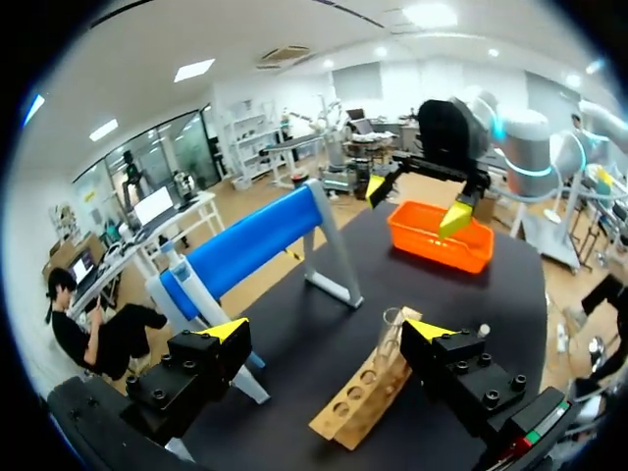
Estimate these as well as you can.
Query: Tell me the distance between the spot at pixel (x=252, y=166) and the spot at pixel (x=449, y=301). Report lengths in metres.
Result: Just about 4.613 metres.
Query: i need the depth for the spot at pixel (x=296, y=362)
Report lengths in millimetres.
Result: About 357 millimetres.
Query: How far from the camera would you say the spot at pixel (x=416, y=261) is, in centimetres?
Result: The camera is 51.7 centimetres from the spot at pixel (x=416, y=261).
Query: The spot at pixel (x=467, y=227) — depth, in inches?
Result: Somewhere near 19.9 inches.
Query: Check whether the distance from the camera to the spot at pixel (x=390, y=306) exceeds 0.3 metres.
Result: Yep
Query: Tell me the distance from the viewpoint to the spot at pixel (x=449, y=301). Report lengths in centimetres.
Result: Its depth is about 39.7 centimetres.
